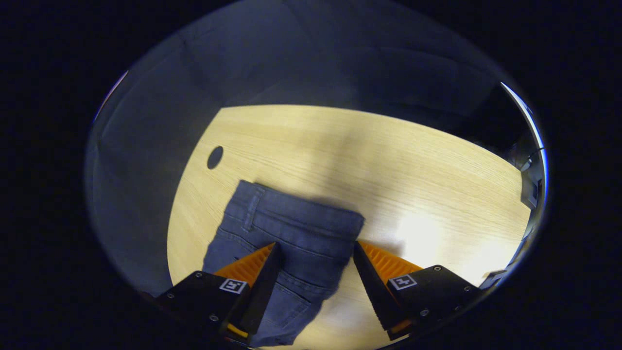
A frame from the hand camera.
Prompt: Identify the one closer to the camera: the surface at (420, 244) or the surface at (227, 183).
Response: surface at (420, 244)

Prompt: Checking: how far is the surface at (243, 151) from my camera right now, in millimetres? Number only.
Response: 334

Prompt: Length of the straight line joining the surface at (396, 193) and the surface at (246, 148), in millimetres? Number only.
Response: 323

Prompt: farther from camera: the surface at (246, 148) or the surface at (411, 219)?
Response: surface at (246, 148)

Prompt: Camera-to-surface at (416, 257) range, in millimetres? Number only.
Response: 154

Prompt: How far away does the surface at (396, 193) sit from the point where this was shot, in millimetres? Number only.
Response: 198

